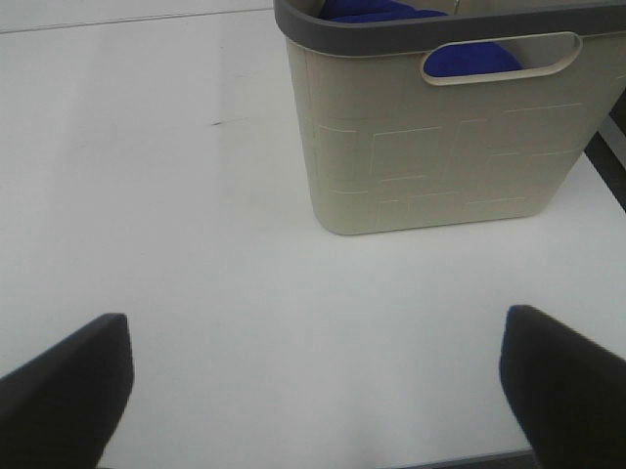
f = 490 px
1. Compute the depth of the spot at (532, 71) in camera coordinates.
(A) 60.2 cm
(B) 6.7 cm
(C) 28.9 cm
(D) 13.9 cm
C
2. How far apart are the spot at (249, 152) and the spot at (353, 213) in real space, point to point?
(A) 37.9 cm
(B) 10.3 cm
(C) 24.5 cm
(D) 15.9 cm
D
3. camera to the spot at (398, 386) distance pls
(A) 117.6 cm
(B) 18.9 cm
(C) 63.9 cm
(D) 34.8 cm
D
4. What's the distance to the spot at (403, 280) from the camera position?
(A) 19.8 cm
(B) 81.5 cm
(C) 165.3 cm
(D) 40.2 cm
D
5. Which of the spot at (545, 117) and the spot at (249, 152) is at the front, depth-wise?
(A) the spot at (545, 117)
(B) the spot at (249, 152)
A
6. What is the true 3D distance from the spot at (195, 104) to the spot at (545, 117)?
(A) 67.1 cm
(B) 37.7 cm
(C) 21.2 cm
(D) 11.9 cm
B
